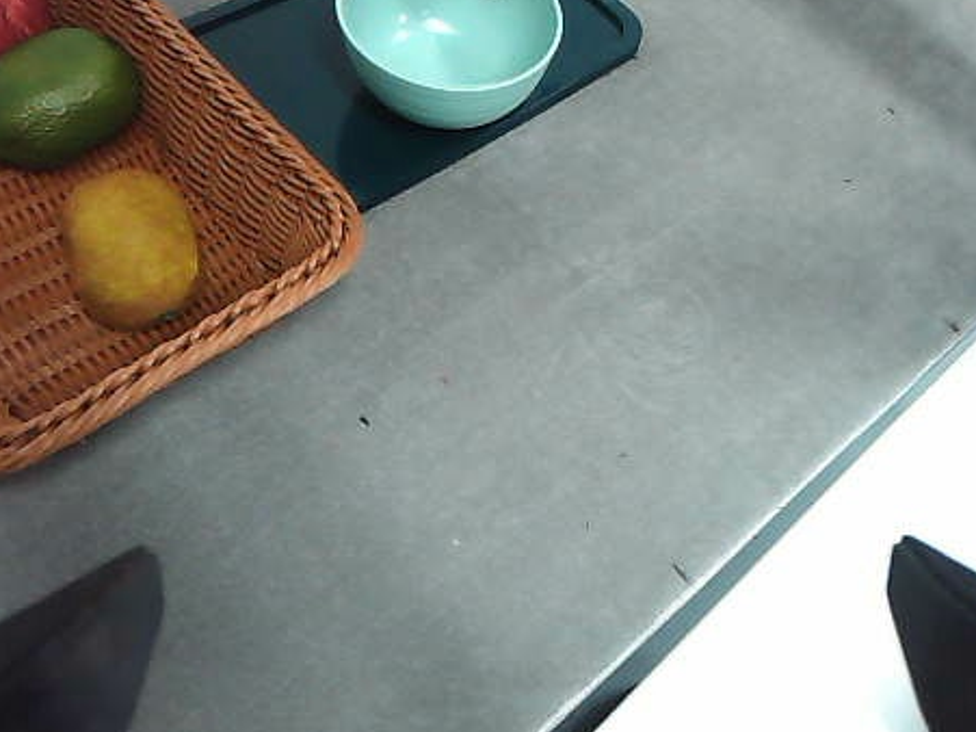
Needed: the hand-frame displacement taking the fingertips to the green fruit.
0.220 m left, 0.014 m up and 0.356 m forward.

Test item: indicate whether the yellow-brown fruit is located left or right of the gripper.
Left, as far as I can tell.

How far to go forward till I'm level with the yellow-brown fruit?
Around 0.299 m forward.

